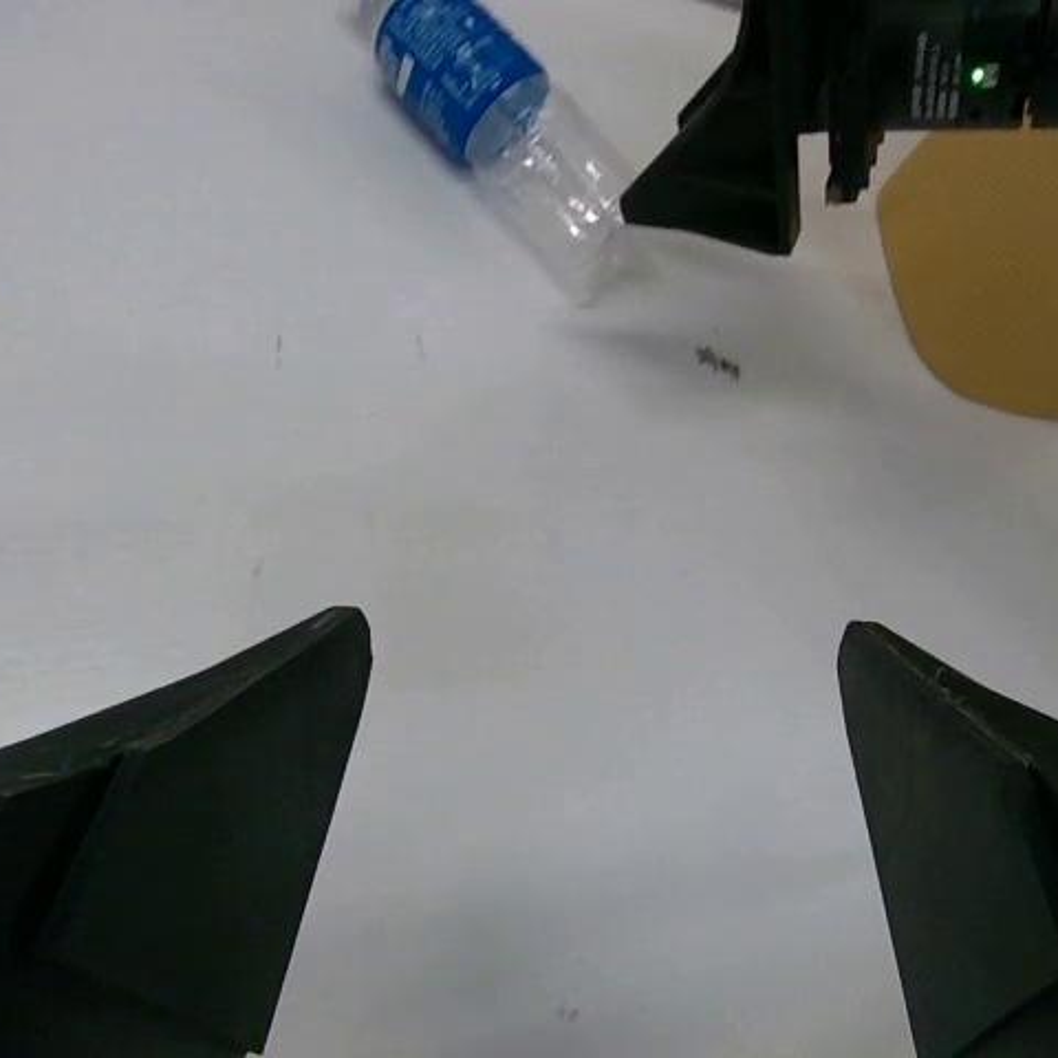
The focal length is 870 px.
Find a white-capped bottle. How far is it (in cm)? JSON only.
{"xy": [474, 89], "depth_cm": 41.7}
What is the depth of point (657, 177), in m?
0.342
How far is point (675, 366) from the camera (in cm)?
48.0
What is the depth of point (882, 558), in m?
0.498
